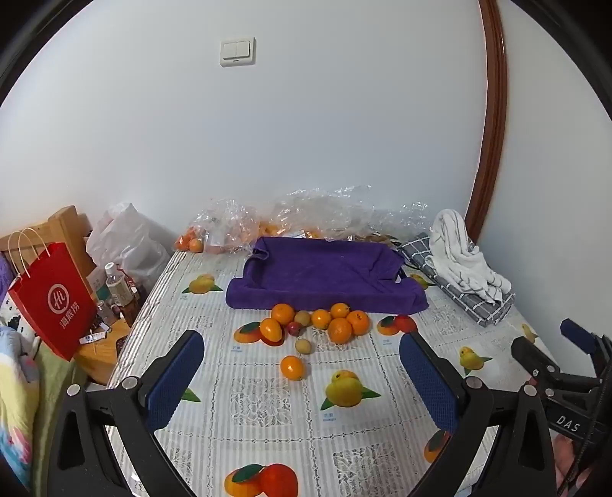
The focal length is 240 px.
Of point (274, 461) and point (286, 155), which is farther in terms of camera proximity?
point (286, 155)

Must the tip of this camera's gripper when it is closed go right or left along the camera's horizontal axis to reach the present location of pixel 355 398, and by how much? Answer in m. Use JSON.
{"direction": "right", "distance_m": 0.072}

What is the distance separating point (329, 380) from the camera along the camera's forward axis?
30.4cm

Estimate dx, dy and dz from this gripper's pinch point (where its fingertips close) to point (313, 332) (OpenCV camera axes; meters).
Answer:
(0.018, 0.081, 0.253)

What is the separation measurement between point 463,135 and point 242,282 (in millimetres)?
782

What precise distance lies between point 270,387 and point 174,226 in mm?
593

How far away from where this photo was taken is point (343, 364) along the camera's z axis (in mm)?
329

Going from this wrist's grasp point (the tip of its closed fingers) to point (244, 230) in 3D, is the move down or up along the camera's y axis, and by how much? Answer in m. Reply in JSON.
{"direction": "up", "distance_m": 0.116}

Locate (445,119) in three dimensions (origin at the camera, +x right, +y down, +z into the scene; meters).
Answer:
(0.434, -0.440, 0.519)

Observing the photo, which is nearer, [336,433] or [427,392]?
[427,392]

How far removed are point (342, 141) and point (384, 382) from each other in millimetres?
567

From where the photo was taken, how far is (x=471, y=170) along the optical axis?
0.61m

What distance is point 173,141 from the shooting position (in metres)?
0.52

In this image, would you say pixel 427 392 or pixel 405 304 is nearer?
pixel 427 392

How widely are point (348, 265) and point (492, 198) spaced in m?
0.60

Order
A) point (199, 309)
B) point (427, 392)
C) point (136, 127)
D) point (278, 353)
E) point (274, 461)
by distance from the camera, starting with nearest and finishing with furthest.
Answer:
point (427, 392), point (274, 461), point (278, 353), point (199, 309), point (136, 127)

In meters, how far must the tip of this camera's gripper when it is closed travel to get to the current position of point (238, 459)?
0.22

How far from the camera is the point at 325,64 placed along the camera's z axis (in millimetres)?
439

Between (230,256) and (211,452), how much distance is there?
1.424ft

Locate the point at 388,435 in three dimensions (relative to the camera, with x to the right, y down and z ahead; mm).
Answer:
(110, 220, 228)

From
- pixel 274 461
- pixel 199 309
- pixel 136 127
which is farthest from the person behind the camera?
pixel 136 127

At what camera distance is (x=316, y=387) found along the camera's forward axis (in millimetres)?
293

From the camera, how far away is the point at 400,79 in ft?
1.50

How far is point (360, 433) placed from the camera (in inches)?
9.18

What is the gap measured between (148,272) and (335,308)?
0.53 metres

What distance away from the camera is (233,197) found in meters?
0.63

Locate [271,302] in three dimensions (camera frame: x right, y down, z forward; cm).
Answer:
(-5.5, 6.9, 41.1)
